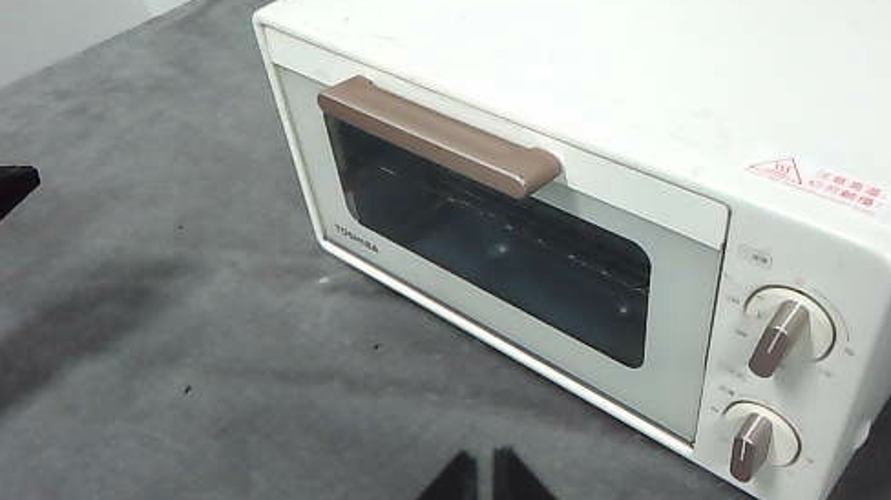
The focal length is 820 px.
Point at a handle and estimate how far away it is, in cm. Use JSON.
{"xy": [495, 163], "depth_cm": 36.4}
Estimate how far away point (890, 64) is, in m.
0.368
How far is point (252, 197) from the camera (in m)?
0.669
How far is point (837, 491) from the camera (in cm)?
44.2
